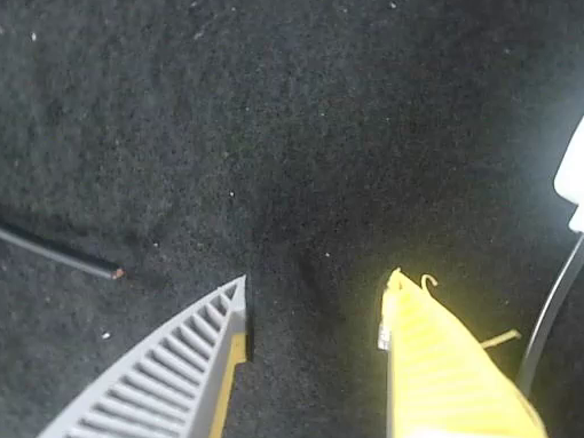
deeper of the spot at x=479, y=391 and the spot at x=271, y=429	the spot at x=271, y=429
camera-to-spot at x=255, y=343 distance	146mm
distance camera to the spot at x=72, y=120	146mm
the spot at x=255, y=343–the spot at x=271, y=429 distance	24mm
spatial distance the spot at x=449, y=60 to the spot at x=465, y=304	70mm
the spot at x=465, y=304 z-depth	147mm
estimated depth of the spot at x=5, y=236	144mm
